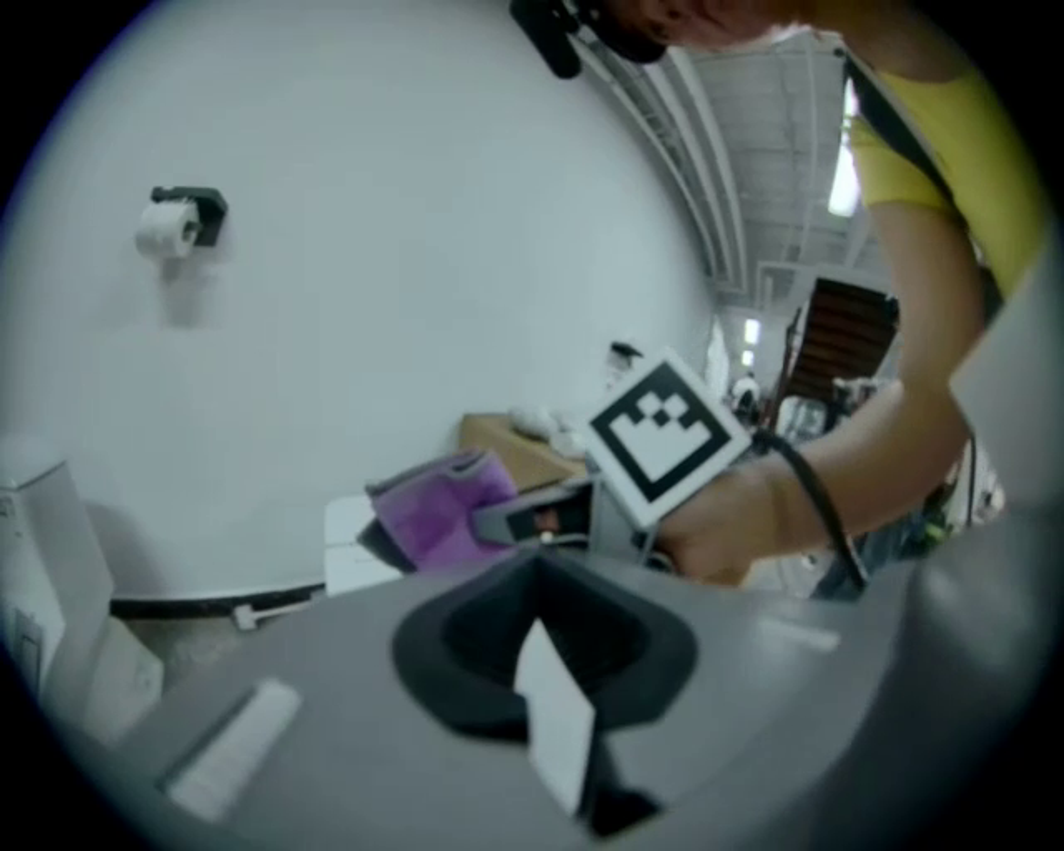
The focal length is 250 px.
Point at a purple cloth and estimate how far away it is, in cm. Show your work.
Pixel: (423, 506)
Edges: (389, 534), (516, 492)
Size in the image = √((516 - 389)² + (534 - 492)²) = 134 px
Real size ≈ 10.2 cm
Depth = focal length × real size / size in the image = 250 × 10.2 / 134 = 19.0 cm
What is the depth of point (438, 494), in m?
0.184
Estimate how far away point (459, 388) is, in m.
0.767
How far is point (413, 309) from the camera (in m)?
0.598
